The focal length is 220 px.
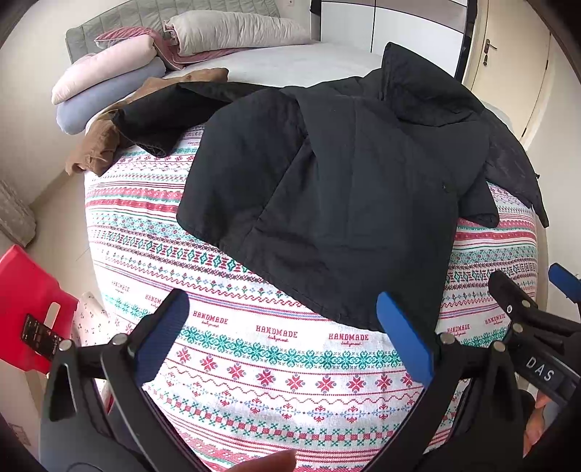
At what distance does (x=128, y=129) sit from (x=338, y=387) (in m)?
0.490

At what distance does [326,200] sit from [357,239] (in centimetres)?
4.6

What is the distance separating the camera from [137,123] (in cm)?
31.4

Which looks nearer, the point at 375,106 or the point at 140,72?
the point at 375,106

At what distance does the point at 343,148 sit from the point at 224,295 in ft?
0.643

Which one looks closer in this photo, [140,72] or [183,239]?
[183,239]

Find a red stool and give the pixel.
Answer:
(25,301)

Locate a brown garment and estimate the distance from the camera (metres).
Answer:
(105, 142), 0.346 metres

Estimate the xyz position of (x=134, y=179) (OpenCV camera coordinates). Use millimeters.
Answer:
(-276, -94, 346)

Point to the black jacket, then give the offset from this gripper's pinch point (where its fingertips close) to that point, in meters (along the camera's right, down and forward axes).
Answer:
(349, 203), offset (0.062, -0.059, 0.070)

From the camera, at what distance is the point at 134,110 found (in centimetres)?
29.5

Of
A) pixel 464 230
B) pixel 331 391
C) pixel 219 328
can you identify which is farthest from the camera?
pixel 464 230

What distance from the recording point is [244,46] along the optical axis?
0.964m

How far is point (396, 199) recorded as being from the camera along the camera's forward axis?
0.197 m

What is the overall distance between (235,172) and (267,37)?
1315mm

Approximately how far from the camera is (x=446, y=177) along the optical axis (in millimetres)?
224

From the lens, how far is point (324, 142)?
20.9 centimetres

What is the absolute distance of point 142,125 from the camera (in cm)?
32.3

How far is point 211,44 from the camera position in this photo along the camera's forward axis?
2.792 feet

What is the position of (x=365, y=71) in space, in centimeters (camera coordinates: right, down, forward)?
(35.5, -67.0, 72.6)

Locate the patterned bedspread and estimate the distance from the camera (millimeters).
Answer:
[254,367], 182 millimeters
